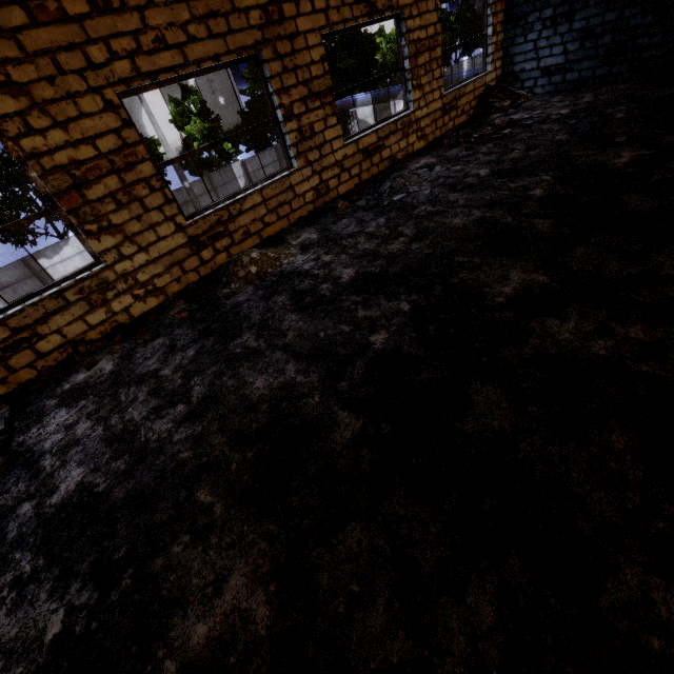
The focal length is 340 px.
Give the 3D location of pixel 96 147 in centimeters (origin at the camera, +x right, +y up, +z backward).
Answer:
(-376, 296, -527)

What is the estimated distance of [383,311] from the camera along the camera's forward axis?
4.58 metres

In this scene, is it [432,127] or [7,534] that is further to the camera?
[432,127]

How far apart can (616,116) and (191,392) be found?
436 inches

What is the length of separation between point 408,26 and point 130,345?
10.1 metres

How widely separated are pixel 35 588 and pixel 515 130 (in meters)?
12.6

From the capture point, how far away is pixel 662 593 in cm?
190

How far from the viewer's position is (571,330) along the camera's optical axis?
3.50 m

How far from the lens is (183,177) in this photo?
17.5 meters

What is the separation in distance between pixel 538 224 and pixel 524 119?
6.95 metres

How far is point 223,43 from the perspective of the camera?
19.7 feet

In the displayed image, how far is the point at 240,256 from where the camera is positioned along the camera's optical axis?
655 cm

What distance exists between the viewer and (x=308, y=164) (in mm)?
7918

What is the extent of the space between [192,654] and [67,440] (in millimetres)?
3222

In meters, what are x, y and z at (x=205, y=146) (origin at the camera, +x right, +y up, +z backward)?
(-2.51, 3.64, -6.45)

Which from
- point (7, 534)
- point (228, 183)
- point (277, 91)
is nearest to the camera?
point (7, 534)

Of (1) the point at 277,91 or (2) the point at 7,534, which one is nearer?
(2) the point at 7,534

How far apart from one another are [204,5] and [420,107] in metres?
6.40

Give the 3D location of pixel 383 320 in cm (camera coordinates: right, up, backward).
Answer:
(61, 21, -442)

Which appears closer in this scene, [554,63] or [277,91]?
[277,91]

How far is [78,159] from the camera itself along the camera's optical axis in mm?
5172

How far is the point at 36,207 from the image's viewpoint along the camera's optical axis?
18.5 metres

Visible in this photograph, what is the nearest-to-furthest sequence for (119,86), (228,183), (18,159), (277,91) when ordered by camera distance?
(18,159)
(119,86)
(277,91)
(228,183)
